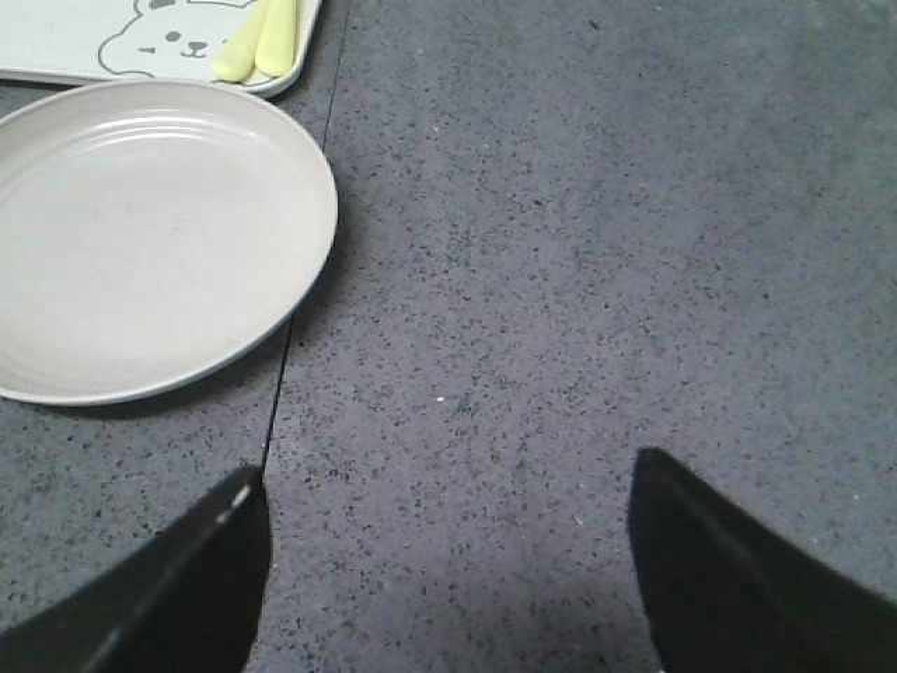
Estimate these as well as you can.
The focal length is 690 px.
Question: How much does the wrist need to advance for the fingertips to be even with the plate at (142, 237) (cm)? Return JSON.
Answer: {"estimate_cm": 24.5}

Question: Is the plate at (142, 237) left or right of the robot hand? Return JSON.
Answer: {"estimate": "left"}

